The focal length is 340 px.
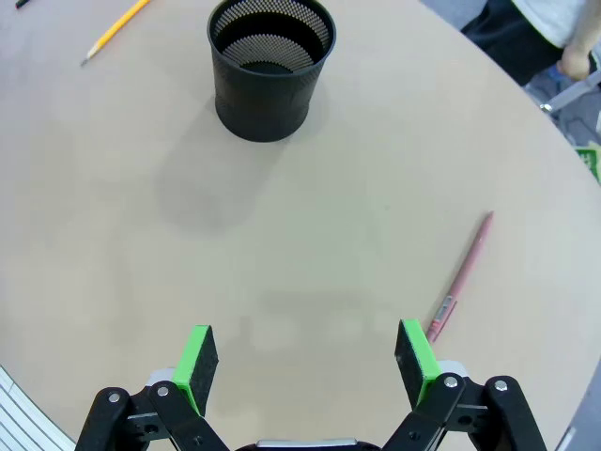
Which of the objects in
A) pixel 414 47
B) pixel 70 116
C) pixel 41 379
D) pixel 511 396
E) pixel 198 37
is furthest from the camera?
pixel 414 47

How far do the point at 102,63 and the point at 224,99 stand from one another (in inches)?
6.25

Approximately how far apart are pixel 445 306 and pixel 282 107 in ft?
0.702

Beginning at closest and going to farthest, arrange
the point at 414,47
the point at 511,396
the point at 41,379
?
1. the point at 511,396
2. the point at 41,379
3. the point at 414,47

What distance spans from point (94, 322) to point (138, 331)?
4.0 centimetres

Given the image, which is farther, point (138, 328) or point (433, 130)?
point (433, 130)

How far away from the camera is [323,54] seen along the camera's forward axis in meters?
0.212

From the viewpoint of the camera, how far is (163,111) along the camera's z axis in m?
0.269

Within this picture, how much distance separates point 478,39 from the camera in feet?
2.319

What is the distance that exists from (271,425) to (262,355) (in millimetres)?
60

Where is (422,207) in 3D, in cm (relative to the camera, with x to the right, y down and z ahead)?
(10.9, -2.5, 29.3)

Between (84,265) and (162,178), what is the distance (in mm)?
98

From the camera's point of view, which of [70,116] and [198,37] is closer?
[70,116]

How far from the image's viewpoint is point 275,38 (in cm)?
24.5

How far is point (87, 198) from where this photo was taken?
0.248 meters

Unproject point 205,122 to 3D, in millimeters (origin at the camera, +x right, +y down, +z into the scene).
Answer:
(-82, -95, 273)

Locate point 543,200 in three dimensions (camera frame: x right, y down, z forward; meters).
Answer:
(0.277, -0.039, 0.320)

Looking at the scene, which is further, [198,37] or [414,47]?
[414,47]

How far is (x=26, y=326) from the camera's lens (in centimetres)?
22.2

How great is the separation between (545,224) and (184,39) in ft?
1.405

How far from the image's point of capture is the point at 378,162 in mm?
292

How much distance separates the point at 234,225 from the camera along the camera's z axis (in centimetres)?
26.5

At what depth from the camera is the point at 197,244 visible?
0.847 feet
